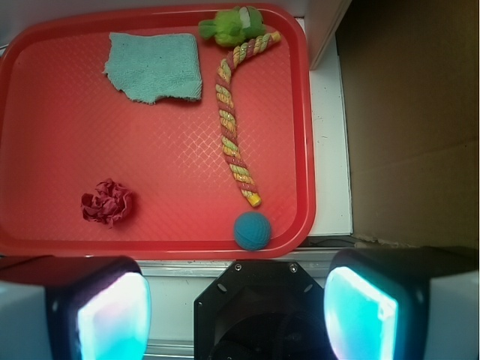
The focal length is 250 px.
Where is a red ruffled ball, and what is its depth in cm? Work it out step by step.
Location: (107, 202)
Endpoints: (85, 219), (127, 189)
Size in pixels = √((127 - 85)² + (219 - 189)²) = 52 px
Real size ≈ 5.8 cm
Depth = focal length × real size / size in pixels = 250 × 5.8 / 52 = 27.9 cm
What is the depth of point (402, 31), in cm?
17.6
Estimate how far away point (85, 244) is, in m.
0.281
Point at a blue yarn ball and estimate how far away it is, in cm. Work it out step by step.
Location: (252, 229)
Endpoints: (252, 211), (252, 250)
Size in pixels = 250 - 211 = 39 px
Real size ≈ 4.0 cm
Depth = focal length × real size / size in pixels = 250 × 4.0 / 39 = 25.6 cm
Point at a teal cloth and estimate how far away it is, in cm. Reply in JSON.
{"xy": [155, 67], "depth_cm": 29.4}
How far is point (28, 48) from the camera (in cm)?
30.8
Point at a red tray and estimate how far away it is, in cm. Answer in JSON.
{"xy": [46, 240], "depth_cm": 28.7}
